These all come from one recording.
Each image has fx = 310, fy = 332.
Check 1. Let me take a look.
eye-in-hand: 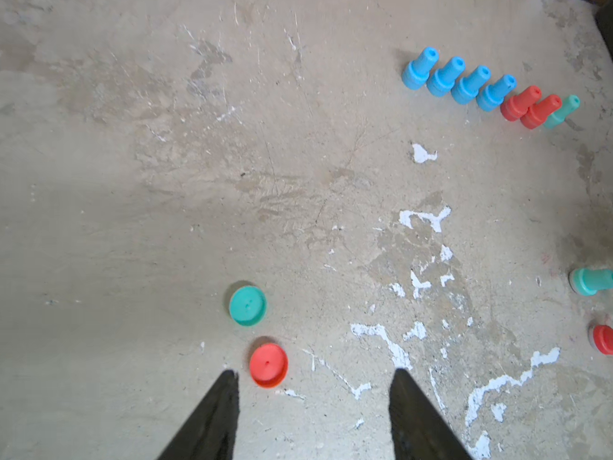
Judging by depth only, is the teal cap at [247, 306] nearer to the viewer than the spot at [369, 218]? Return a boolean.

true

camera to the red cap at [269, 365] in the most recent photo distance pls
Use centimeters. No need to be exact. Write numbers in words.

twenty-two centimetres

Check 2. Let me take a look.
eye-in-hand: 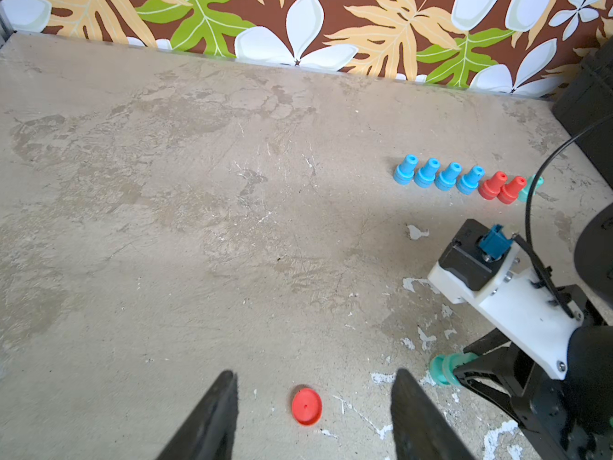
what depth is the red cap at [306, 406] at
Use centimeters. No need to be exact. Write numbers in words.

twenty-eight centimetres

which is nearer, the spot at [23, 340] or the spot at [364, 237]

the spot at [23, 340]

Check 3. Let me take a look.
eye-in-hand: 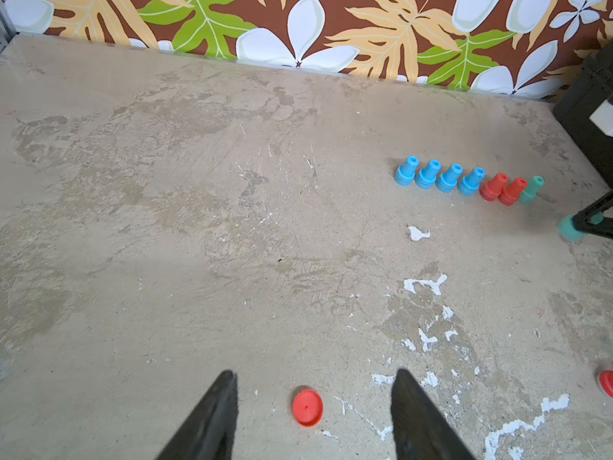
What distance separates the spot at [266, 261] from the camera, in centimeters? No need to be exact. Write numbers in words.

thirty-four centimetres

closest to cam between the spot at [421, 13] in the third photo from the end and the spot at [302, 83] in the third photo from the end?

the spot at [302, 83] in the third photo from the end

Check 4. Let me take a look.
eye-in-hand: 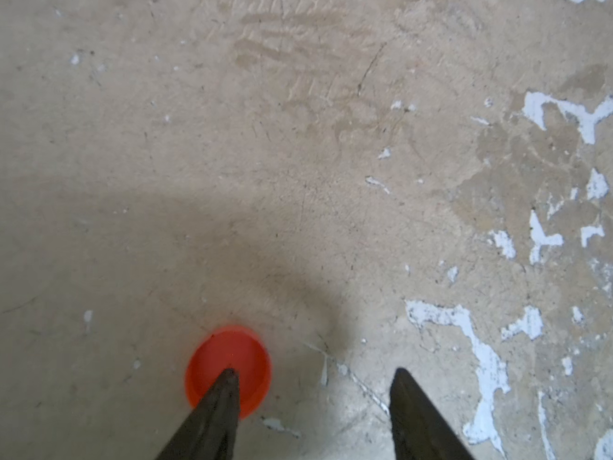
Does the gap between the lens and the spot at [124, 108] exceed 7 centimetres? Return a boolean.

true

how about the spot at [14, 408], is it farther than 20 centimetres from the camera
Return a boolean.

false

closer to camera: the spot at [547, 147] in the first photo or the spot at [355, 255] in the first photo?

the spot at [355, 255] in the first photo

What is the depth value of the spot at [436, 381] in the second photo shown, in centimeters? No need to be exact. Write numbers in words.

thirty-one centimetres

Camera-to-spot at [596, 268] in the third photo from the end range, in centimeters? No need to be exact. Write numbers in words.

thirteen centimetres

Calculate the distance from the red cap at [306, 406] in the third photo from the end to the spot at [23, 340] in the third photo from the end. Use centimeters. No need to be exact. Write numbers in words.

twenty-four centimetres

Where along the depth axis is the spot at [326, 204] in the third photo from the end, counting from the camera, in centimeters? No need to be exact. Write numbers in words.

forty centimetres

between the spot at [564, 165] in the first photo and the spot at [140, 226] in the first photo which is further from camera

the spot at [564, 165] in the first photo

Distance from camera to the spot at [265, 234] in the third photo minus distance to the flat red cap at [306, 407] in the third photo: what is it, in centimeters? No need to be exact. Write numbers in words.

eight centimetres

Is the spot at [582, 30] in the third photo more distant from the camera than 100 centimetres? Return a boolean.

false

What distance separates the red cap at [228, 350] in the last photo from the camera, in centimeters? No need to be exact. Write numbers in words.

ten centimetres

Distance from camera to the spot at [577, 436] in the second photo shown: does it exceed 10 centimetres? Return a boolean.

true

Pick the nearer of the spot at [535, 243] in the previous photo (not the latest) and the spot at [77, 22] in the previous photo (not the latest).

the spot at [535, 243] in the previous photo (not the latest)

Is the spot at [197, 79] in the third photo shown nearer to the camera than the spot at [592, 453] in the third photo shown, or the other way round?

the spot at [592, 453] in the third photo shown

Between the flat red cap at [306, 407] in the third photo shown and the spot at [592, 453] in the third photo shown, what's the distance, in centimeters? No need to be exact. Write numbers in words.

twenty-eight centimetres

